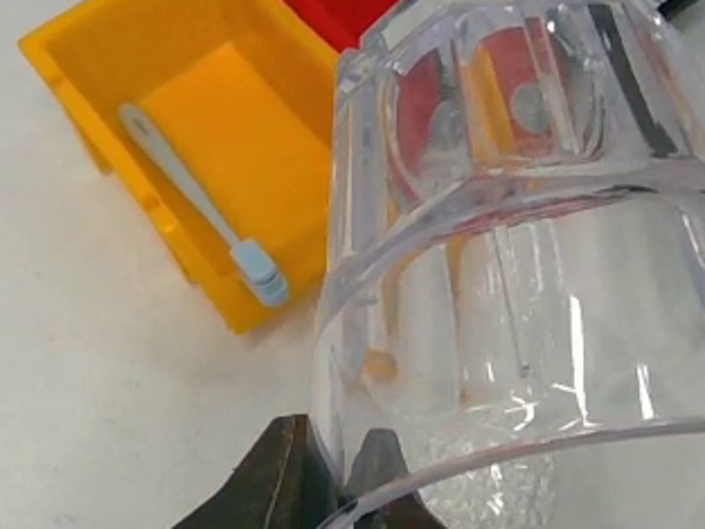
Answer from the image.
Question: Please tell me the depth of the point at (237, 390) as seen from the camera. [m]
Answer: approx. 0.450 m

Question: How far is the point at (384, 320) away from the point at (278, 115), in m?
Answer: approx. 0.421 m

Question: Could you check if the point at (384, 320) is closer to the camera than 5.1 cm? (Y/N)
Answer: N

